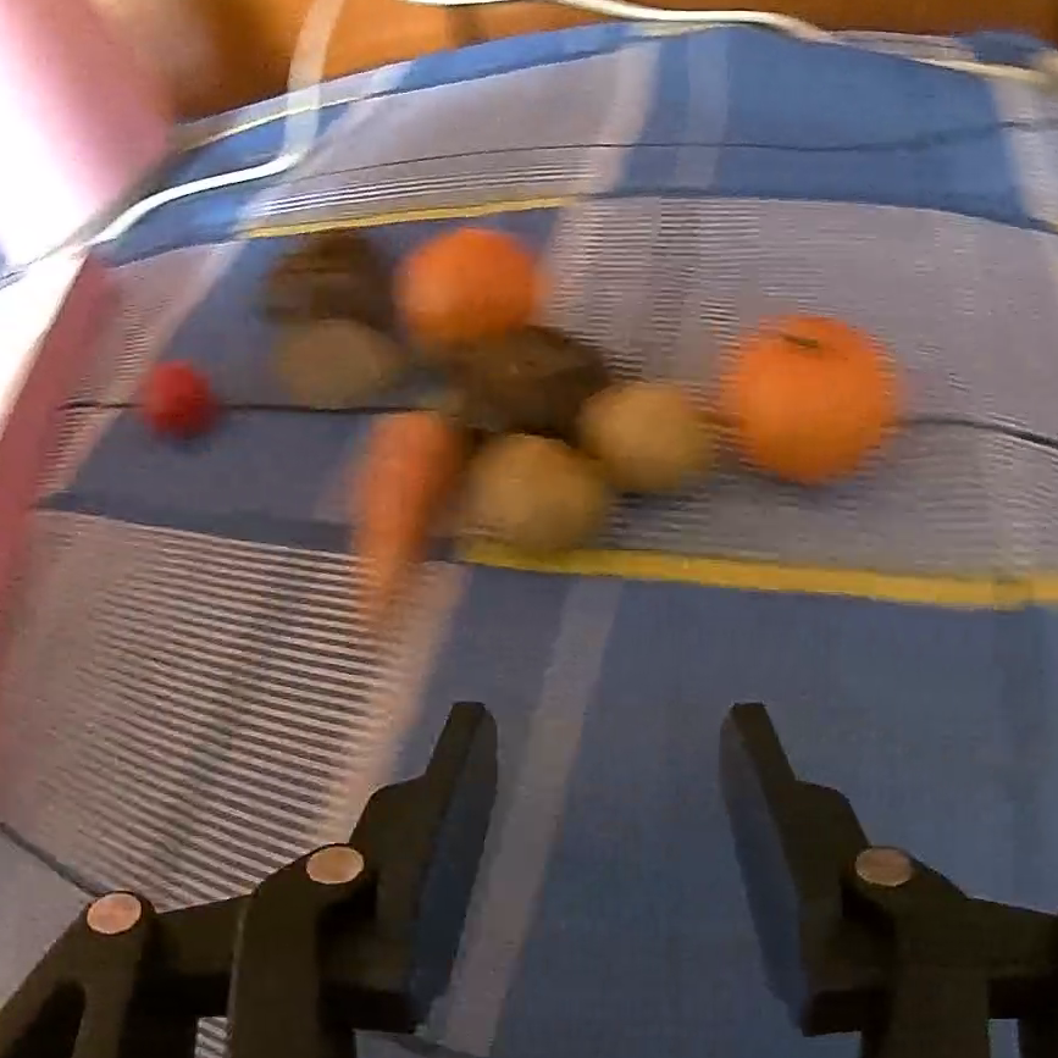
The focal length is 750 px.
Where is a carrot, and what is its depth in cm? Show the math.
Pixel: (409, 471)
Edges: (365, 614), (427, 411)
Size in the image = √((427 − 365)² + (614 − 411)²) = 212 px
Real size ≈ 5.2 cm
Distance = focal length × real size ÷ size in the image = 750 × 5.2 ÷ 212 = 18.4 cm
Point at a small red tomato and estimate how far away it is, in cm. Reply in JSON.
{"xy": [178, 400], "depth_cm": 21.6}
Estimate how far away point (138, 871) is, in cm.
13.3
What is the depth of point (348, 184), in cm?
31.5
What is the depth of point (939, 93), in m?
0.24
